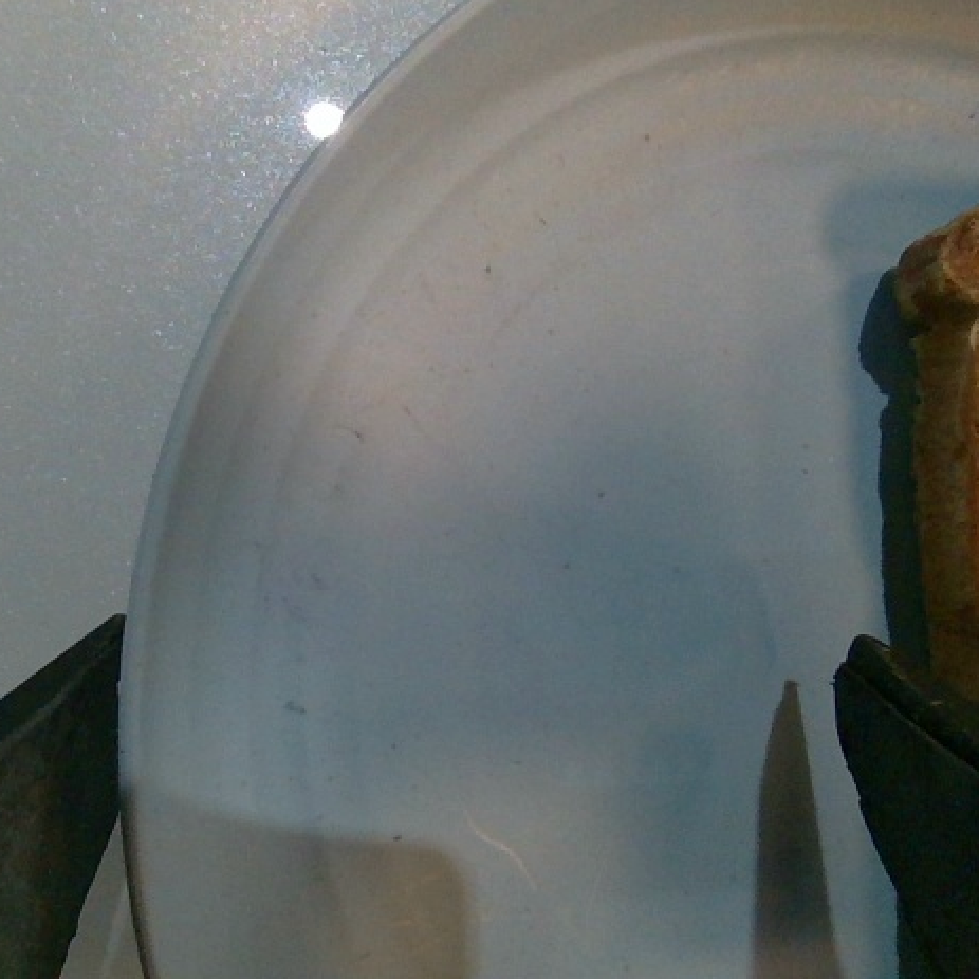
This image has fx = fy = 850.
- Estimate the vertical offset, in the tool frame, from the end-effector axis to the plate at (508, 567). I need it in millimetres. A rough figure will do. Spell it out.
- Up by seven millimetres
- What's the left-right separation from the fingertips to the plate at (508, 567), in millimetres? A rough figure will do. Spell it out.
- Right by four millimetres
